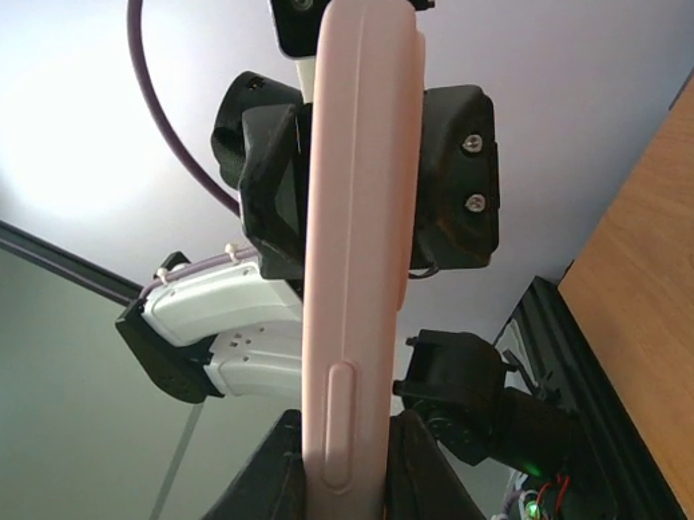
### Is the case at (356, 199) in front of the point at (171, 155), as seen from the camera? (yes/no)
yes

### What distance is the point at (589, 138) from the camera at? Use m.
around 0.643 m

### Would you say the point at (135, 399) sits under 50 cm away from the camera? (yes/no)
no

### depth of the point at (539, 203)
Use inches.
around 26.8 in

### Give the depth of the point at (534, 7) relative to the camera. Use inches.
around 23.8 in

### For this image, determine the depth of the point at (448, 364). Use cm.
around 42.2 cm

